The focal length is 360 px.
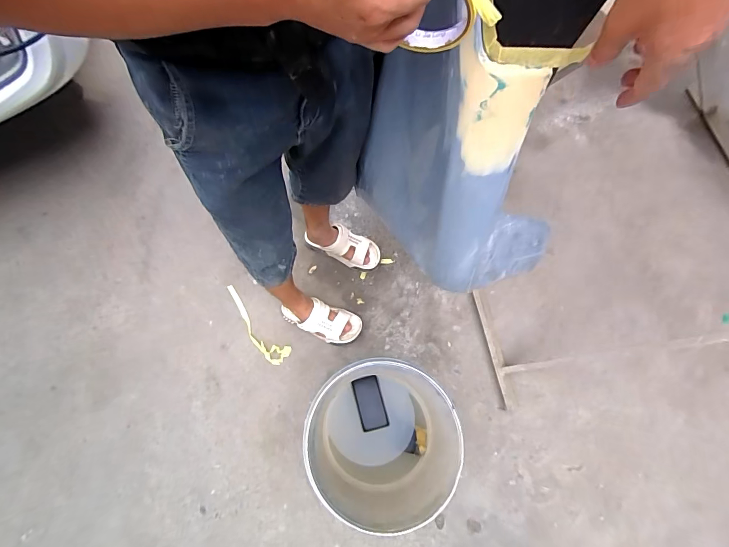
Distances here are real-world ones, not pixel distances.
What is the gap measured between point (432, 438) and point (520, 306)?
1.636 feet

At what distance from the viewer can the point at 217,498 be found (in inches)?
36.13

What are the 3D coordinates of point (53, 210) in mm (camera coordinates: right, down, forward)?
(-1072, -217, 1183)

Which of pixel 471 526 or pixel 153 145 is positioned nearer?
pixel 471 526

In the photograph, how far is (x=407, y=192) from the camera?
58.6cm

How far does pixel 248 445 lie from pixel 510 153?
3.145 feet

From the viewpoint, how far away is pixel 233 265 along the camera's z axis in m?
1.137

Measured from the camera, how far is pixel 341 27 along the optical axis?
26.6 centimetres

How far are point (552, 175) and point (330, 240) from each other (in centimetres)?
78.9

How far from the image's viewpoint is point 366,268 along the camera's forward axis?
44.24 inches

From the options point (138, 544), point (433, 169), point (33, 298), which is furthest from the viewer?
point (33, 298)

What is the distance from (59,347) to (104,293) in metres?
0.194

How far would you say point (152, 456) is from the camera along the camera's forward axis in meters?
0.945

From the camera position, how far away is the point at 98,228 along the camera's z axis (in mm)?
1175

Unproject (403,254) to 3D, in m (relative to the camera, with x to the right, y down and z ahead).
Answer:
(0.125, -0.060, 1.170)

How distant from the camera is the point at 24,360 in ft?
3.239

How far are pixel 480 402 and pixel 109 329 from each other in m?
1.131

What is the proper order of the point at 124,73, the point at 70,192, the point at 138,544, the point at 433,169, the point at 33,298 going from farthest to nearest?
1. the point at 124,73
2. the point at 70,192
3. the point at 33,298
4. the point at 138,544
5. the point at 433,169

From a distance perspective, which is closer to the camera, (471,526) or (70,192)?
(471,526)

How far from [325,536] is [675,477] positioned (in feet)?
3.080

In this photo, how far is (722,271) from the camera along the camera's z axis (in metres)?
1.149

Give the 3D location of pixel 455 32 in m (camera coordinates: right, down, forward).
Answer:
(0.075, -0.202, 0.309)

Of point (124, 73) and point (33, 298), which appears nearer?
point (33, 298)
